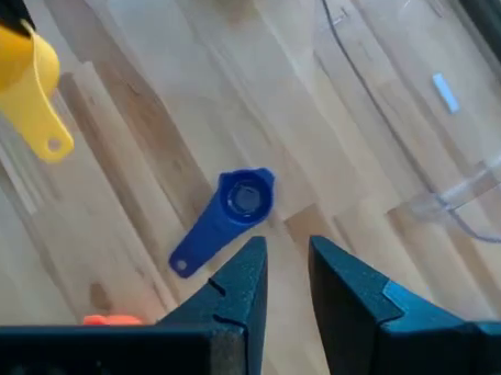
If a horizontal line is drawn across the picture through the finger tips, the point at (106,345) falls below it.
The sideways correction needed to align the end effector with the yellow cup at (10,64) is 8.2 inches to the left.
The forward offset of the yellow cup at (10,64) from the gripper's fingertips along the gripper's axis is 8.0 inches.
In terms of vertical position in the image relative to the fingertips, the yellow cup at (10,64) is further up.
